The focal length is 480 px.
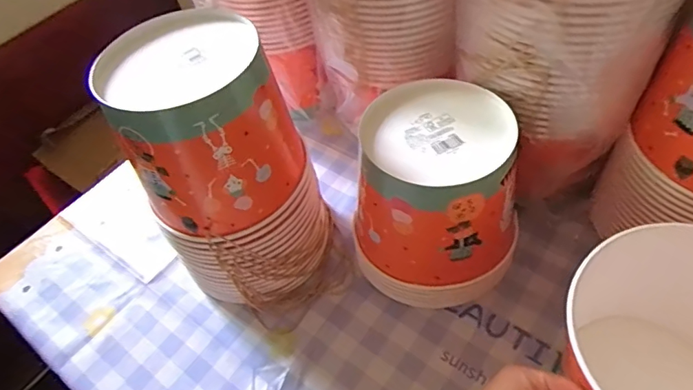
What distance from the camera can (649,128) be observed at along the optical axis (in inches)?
16.22

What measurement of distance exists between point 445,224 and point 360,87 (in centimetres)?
20.1

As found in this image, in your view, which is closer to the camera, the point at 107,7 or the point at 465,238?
the point at 465,238

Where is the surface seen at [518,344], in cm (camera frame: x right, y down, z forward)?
(16.3, 14.1, 46.3)

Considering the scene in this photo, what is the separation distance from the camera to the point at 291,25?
55.1cm

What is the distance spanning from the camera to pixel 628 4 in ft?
1.087

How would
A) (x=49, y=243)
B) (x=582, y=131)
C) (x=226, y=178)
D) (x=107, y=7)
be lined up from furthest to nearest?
(x=107, y=7), (x=49, y=243), (x=582, y=131), (x=226, y=178)

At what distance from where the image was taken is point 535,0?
0.336 meters

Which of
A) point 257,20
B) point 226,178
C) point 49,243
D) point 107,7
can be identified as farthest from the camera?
point 107,7

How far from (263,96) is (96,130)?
0.774 m

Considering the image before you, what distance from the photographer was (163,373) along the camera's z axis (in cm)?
48.4

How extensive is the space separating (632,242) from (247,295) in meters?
0.372

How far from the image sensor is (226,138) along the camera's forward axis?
36.1 cm

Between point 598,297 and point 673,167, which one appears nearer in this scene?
point 673,167

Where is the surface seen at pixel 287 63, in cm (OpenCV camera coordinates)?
(-7.3, -16.2, 59.1)

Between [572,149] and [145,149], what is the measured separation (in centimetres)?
36.6

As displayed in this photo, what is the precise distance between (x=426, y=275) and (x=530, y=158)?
0.147 m

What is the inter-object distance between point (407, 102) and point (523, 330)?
24.7 centimetres

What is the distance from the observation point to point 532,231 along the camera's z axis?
0.545 meters

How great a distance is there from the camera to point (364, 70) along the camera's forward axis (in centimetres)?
50.3

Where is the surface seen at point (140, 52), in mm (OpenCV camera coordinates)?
(-171, -118, 396)

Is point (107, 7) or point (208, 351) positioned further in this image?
point (107, 7)

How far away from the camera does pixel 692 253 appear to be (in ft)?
1.371
